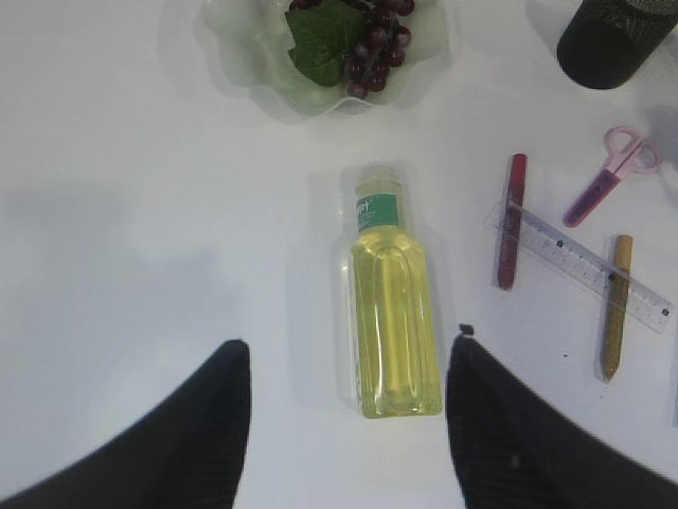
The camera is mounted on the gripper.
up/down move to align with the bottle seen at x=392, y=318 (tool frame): Down 0.131 m
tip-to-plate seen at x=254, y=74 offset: Left 0.084 m, then up 0.039 m, then forward 0.408 m
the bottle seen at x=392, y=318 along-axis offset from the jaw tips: 0.254 m
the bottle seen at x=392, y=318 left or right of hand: Right
